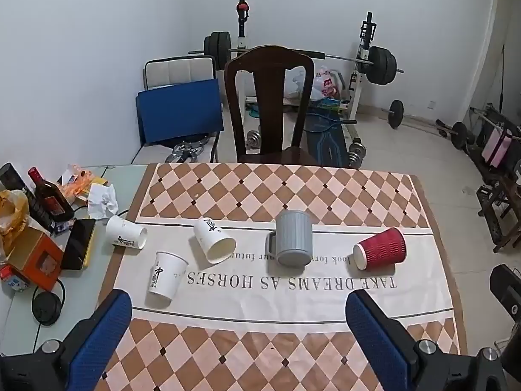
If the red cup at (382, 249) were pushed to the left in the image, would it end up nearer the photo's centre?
yes
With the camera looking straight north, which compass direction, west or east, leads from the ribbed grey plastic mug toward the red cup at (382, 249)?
east
